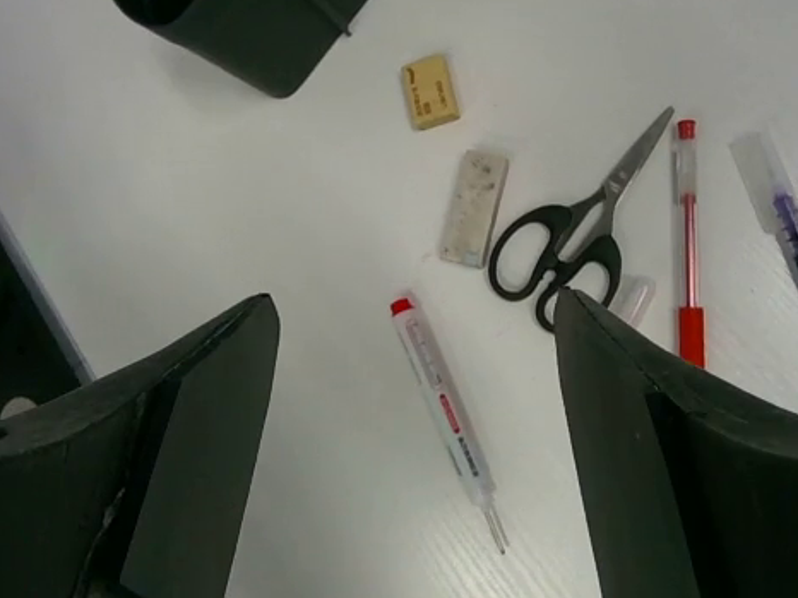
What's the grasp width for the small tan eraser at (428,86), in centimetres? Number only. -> 2.3
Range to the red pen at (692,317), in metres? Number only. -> 0.287
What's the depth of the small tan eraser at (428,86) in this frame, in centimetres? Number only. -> 33.5
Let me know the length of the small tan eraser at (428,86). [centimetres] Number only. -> 3.4
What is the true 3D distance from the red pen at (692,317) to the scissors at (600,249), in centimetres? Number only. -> 4.9
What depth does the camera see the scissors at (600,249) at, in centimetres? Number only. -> 30.6
